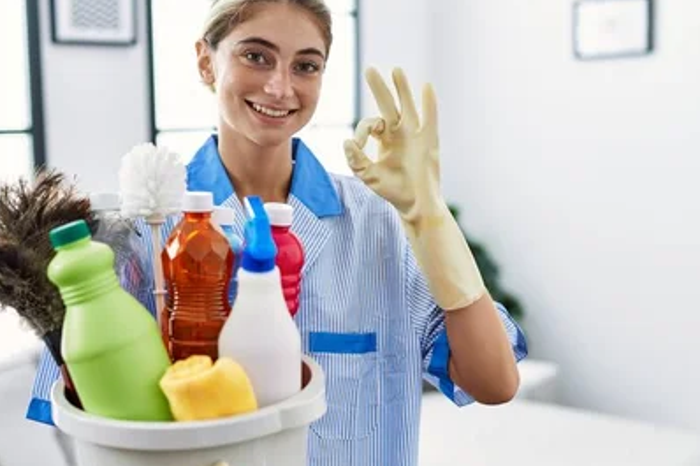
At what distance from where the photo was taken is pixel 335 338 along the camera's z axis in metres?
0.94

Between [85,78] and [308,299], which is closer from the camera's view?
[308,299]

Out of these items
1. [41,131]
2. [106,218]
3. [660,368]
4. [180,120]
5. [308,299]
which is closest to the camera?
[106,218]

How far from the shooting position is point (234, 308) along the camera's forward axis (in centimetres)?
67

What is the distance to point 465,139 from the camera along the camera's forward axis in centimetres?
405

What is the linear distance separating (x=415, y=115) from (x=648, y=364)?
3.07m

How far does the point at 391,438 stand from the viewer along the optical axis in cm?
99

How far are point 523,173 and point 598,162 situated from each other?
33 centimetres

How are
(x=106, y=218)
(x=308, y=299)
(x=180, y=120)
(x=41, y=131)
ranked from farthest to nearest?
1. (x=180, y=120)
2. (x=41, y=131)
3. (x=308, y=299)
4. (x=106, y=218)

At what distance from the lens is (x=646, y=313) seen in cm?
364

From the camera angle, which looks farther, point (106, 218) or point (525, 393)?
point (525, 393)

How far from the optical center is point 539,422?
2.97 meters

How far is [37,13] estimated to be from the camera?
8.27ft

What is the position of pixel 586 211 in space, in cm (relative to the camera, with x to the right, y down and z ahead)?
(91, -8, 374)

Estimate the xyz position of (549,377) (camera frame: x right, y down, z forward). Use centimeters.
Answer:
(72, 52, 348)

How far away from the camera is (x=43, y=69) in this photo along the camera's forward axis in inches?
99.6

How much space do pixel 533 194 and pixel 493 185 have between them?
185mm

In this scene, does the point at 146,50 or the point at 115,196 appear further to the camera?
the point at 146,50

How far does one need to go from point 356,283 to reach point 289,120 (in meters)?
0.18

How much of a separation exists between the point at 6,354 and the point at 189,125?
0.94 m

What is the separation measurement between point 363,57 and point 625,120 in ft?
3.33

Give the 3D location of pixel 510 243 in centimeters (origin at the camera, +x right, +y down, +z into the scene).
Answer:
(66, 4, 396)

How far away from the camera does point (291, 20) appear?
3.05ft
